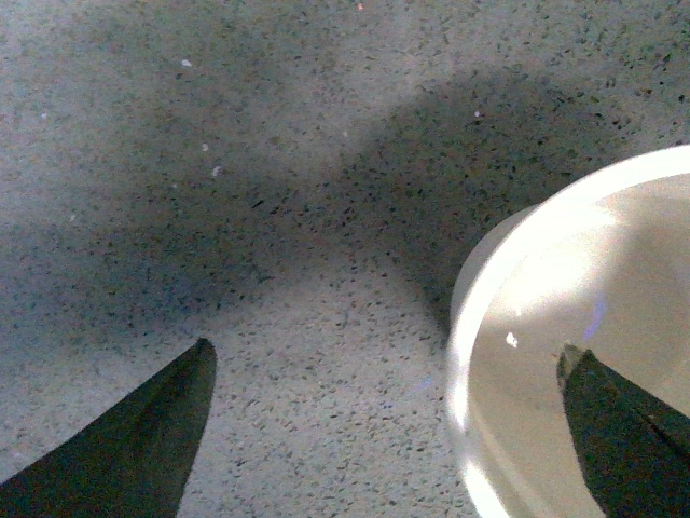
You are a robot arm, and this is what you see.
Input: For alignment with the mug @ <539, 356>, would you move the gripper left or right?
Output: To bring the tool in line with the mug @ <539, 356>, nudge it right.
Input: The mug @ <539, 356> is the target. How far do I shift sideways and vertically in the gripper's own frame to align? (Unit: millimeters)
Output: The sideways and vertical offset from the gripper's axis to the mug @ <539, 356> is 66 millimeters right and 42 millimeters down.
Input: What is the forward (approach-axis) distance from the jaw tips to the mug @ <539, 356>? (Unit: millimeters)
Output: Ignoring sideways offset, the mug @ <539, 356> is ahead of the fingertips along the gripper's pointing direction by 47 millimeters.
